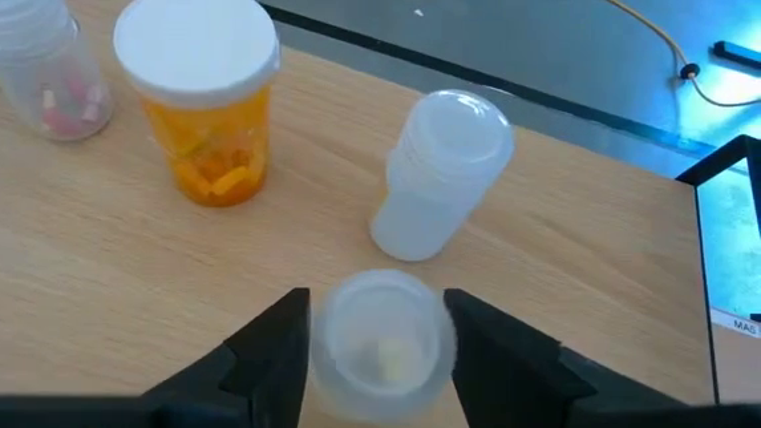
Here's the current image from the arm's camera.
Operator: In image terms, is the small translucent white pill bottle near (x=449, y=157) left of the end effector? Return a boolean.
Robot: False
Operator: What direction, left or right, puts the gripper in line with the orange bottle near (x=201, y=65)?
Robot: Left.
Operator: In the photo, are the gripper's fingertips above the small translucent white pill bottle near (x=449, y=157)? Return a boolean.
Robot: False.
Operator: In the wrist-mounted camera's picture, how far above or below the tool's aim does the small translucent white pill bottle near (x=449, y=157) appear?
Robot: Up by 0.032 meters.
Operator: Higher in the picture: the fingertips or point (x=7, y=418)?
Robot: The fingertips.
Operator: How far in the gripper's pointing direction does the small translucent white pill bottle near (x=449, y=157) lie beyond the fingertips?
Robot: ~0.030 meters.
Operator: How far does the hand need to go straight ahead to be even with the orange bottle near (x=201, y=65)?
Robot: ~0.030 meters.
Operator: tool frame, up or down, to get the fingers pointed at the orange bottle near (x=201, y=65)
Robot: Up.
